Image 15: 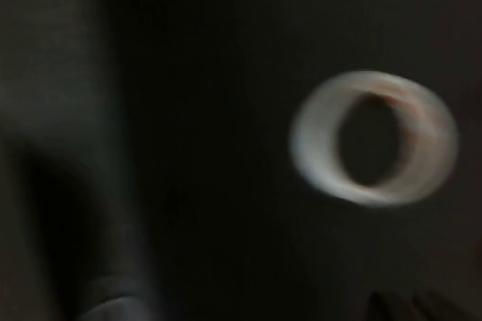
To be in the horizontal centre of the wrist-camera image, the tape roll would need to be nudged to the left.
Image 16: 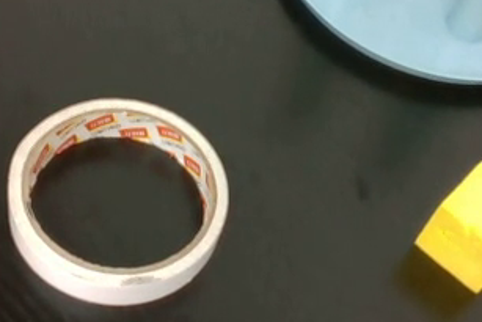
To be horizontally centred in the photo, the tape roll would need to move right.
